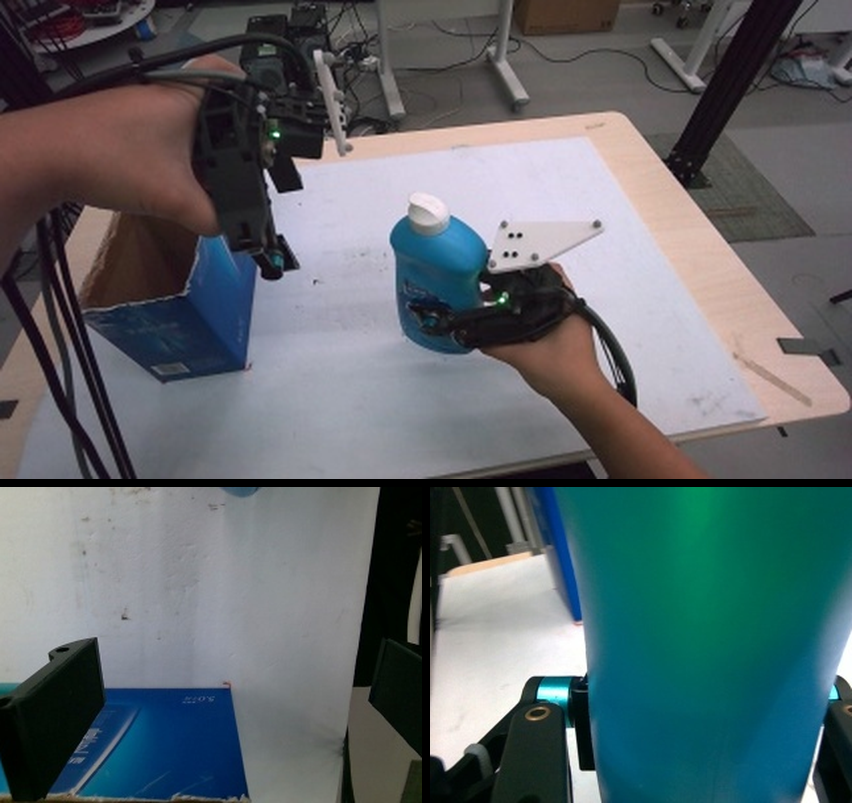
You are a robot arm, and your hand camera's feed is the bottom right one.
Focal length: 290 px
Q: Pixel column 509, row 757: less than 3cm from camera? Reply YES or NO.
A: NO.
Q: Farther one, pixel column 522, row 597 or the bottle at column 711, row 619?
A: Pixel column 522, row 597.
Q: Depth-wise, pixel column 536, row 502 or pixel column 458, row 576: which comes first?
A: Pixel column 536, row 502.
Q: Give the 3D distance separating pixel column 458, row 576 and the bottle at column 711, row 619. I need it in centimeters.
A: Around 49.8cm.
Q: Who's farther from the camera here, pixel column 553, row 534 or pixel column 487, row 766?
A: Pixel column 553, row 534.
